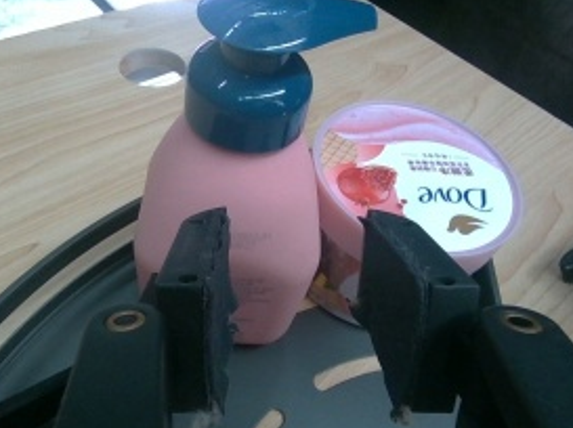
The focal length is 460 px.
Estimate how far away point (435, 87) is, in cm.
38.2
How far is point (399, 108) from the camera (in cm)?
23.1
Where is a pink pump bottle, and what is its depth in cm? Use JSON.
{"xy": [229, 162], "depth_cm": 13.9}
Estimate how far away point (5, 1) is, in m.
1.459
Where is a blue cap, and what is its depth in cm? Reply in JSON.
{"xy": [267, 22], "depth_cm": 12.0}
